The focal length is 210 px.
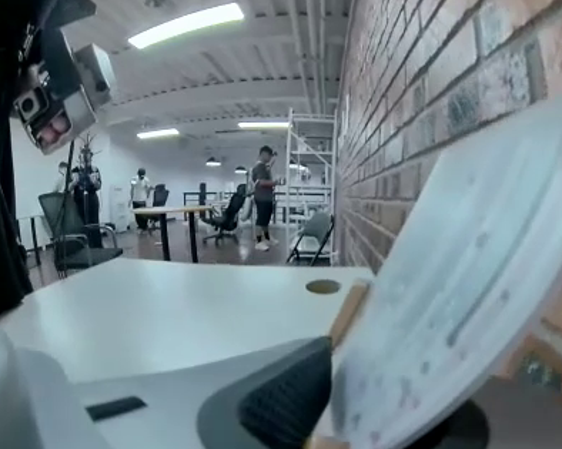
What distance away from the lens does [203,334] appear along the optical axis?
0.235 metres

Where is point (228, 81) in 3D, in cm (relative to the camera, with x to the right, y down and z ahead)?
(-102.4, -245.6, 355.7)

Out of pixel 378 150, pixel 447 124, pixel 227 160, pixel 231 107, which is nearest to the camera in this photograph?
pixel 447 124

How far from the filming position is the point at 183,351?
0.207 m

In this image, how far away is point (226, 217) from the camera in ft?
12.428

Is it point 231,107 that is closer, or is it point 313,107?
point 313,107

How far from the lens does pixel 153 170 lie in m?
5.266

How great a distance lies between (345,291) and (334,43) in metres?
2.637

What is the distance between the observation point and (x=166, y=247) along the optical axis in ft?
8.313

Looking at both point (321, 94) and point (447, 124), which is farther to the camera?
point (321, 94)

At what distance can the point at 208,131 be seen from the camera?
4722mm

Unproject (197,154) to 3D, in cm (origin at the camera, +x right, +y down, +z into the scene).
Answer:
(-193.4, -156.3, 496.7)

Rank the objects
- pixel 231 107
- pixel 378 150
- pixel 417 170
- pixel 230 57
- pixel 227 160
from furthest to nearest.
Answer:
1. pixel 227 160
2. pixel 231 107
3. pixel 230 57
4. pixel 378 150
5. pixel 417 170

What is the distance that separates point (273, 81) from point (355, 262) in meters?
3.753

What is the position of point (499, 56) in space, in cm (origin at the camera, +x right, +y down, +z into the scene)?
(13.5, -12.2, 7.6)

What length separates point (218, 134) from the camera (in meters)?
4.712

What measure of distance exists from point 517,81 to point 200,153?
215.72 inches

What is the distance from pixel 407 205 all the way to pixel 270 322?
0.243m

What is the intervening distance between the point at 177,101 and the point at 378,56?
450.3cm

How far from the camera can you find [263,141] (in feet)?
15.238

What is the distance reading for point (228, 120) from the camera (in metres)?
4.558

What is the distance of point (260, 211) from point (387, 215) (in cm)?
290.4

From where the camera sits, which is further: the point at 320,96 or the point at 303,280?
the point at 320,96
